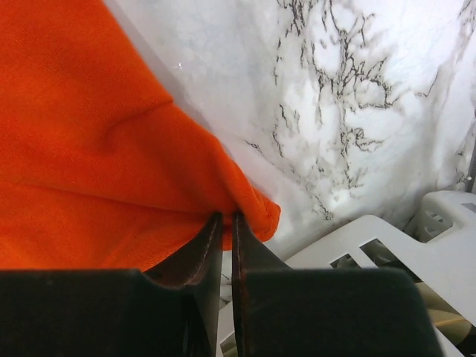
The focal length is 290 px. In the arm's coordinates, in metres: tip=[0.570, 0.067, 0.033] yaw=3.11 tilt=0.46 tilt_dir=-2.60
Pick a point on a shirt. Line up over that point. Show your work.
Shirt: pixel (89, 126)
Where the gripper would land: (228, 218)
Error right in the image ~ -0.049 m
Error up in the image ~ 0.057 m
Image right, in the arm's axes = (cos(yaw), sin(yaw)) = (cos(3.11), sin(3.11)) = (-1.000, 0.032)
Image up, in the arm's axes = (-sin(yaw), cos(yaw)) = (-0.032, -1.000)
Move = error right * image right + error up * image up = -0.049 * (-1.000, 0.032) + 0.057 * (-0.032, -1.000) = (0.047, -0.059) m
Goal = tip + move = (0.570, 0.067) + (0.047, -0.059) = (0.617, 0.008) m
Distance to move = sqrt(0.047**2 + (-0.059)**2) = 0.075 m
Already lined up (within 0.02 m)? 0.075 >= 0.02, so no
